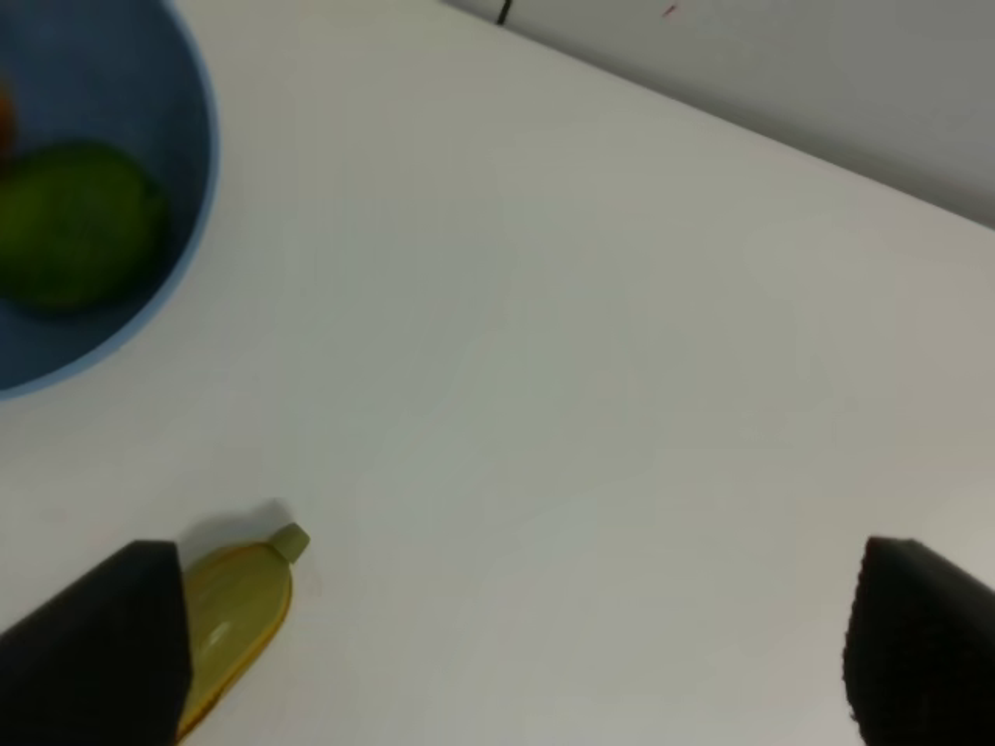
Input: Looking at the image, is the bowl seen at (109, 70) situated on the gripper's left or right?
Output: Left
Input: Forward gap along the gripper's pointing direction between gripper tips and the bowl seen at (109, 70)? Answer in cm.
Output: 33.9 cm
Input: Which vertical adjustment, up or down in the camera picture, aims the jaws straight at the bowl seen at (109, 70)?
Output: Up
